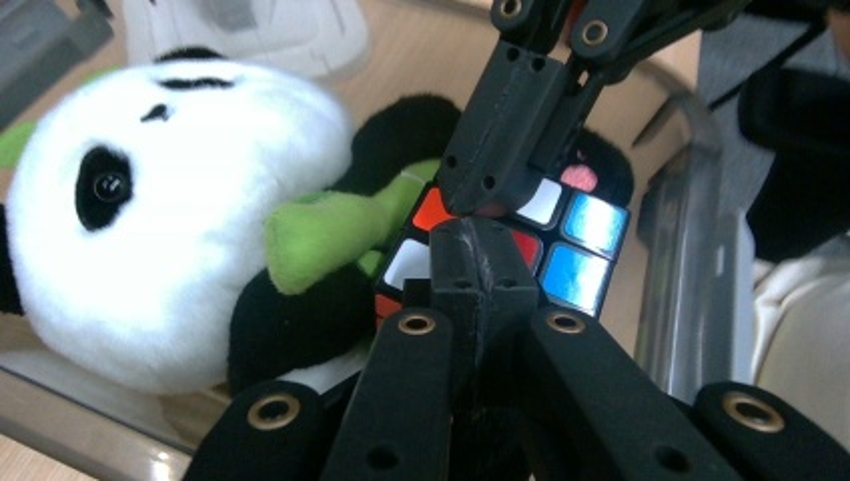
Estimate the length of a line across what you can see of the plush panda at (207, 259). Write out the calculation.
Real size ≈ 11.6 cm
Endpoints: (180, 392), (249, 65)
Size in pixels = sqrt((249 - 180)^2 + (392 - 65)^2) = 334 px
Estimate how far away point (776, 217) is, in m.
0.392
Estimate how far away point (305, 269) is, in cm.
9.7
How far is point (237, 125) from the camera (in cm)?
13.8
